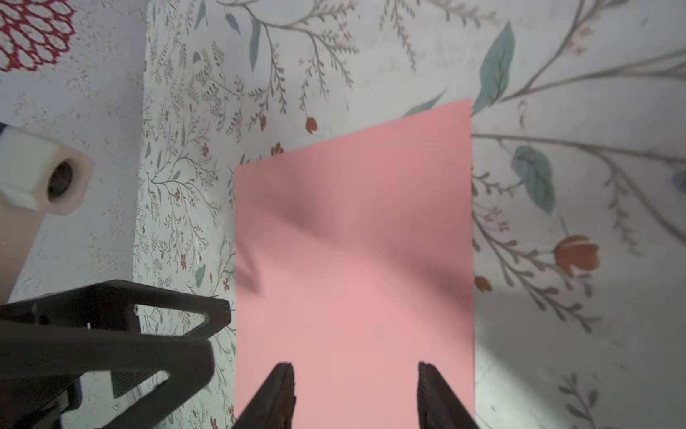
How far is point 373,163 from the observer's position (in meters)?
0.141

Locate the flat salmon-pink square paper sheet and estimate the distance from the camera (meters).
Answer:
[356,280], 0.148 meters

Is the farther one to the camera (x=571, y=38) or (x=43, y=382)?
(x=43, y=382)

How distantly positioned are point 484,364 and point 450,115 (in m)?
0.093

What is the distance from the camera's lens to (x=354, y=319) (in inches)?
5.84

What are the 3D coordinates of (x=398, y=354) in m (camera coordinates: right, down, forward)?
(0.026, 0.061, 0.129)

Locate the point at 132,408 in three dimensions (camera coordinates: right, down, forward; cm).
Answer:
(-7.4, 6.4, 10.2)

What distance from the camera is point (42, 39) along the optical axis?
428 mm

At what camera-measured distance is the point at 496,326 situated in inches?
3.94

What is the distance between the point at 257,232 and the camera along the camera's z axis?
217 mm

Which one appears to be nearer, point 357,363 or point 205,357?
point 205,357

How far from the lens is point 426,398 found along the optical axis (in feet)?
0.265

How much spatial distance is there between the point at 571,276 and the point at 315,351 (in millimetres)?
136

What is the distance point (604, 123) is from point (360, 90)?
4.01 inches

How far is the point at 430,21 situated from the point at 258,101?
14.1 centimetres

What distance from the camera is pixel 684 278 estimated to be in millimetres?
69

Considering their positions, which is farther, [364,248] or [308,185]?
[308,185]

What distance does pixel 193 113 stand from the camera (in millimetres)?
311
